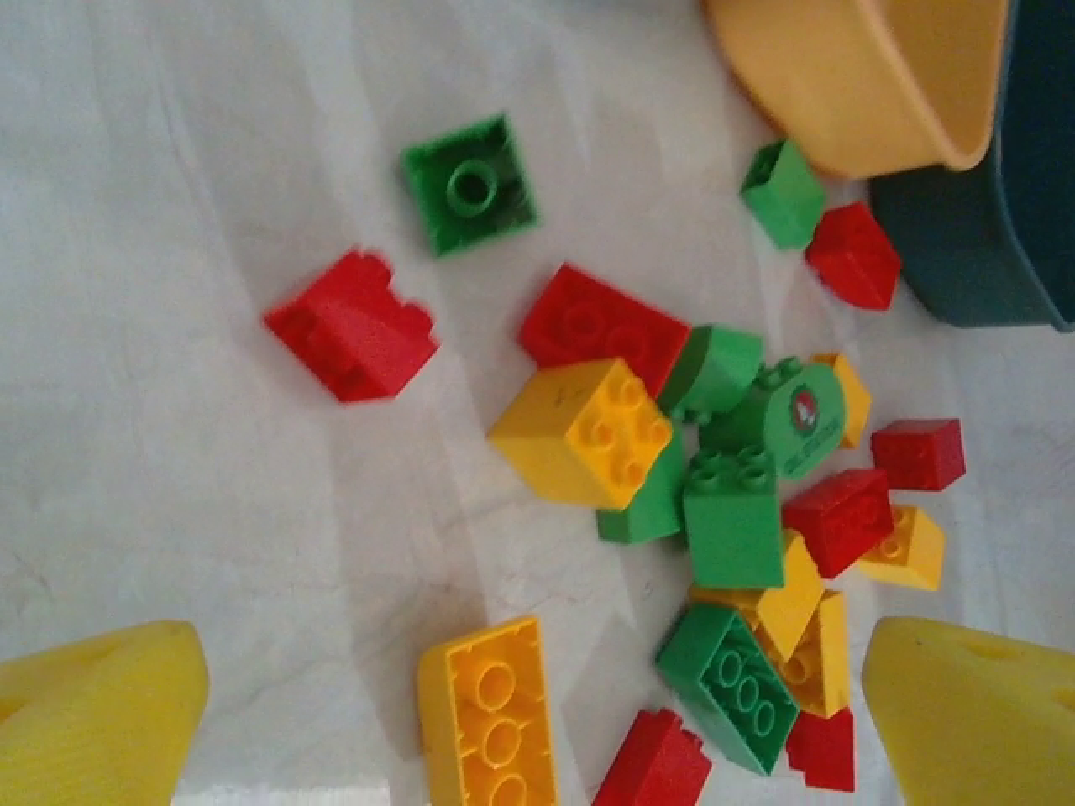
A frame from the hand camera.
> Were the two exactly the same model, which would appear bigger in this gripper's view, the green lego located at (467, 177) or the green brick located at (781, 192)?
the green lego
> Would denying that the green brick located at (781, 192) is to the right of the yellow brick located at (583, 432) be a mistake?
yes
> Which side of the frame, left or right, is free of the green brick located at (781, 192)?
left
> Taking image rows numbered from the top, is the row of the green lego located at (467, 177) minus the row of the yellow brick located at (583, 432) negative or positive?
negative
